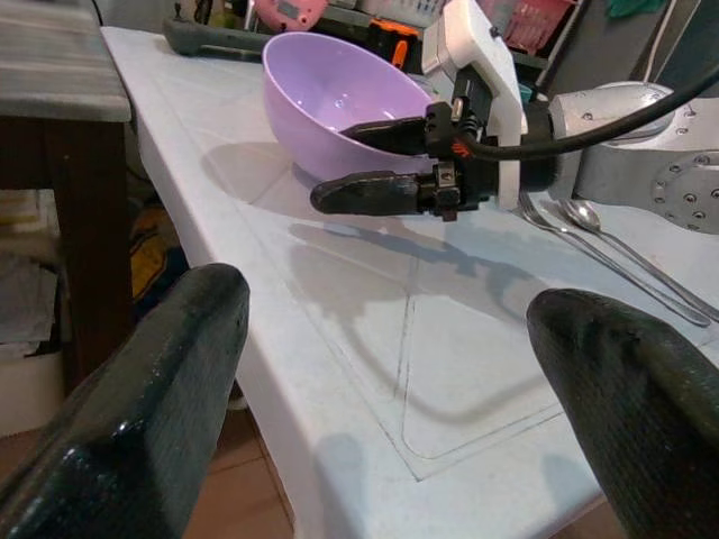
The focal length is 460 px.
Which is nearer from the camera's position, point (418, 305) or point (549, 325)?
point (549, 325)

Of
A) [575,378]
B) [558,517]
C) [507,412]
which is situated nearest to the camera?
[575,378]

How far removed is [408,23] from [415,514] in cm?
89.2

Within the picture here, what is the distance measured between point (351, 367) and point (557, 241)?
9.80 inches

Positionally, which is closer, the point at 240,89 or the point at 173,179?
the point at 173,179

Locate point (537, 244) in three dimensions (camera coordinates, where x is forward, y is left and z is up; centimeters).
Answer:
(35.6, -13.7, 1.9)

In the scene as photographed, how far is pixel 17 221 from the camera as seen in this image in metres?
0.88

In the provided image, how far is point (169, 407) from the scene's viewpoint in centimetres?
6.1

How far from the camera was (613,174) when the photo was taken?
0.24 metres

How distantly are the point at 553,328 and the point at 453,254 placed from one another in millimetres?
213

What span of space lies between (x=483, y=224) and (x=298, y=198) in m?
0.15

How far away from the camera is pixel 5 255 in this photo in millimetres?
820

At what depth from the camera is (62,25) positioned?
54.6 centimetres

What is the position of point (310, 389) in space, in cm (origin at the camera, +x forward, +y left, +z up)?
(18.4, 2.1, -4.9)

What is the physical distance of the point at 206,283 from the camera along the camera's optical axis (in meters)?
0.09

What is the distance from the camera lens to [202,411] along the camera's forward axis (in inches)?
2.92

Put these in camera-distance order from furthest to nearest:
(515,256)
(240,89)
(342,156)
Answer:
(240,89) > (515,256) > (342,156)

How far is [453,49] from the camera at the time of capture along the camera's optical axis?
0.666 feet

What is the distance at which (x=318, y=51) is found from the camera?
13.92 inches

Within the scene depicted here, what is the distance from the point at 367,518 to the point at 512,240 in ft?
0.83

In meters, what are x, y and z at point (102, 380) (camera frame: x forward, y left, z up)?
(0.061, 0.035, -0.015)

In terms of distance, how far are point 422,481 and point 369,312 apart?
9.0cm

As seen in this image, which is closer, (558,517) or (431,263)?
(558,517)
